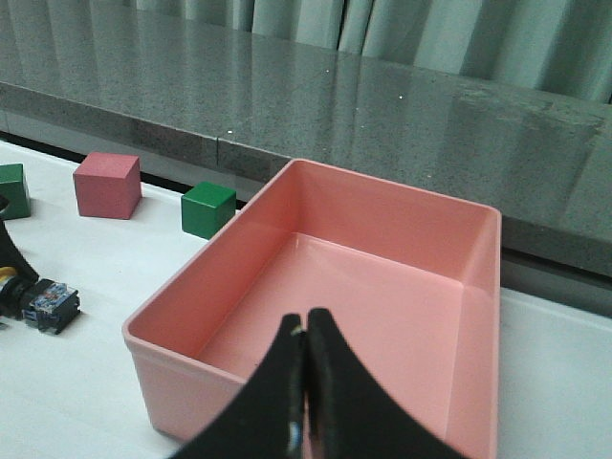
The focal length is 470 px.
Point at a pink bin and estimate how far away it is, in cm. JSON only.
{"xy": [398, 258], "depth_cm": 56.3}
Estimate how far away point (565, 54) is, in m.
1.012
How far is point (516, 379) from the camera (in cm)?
44.2
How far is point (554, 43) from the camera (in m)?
0.987
